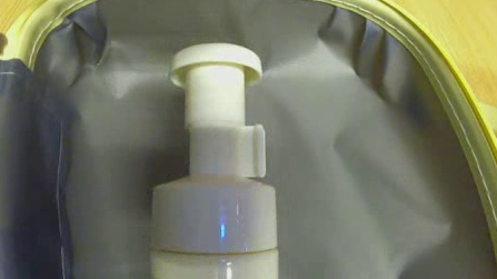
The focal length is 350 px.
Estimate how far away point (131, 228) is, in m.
0.173
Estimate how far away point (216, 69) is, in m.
0.116
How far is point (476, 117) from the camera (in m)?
0.137
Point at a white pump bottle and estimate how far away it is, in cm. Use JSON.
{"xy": [215, 207], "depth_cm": 10.5}
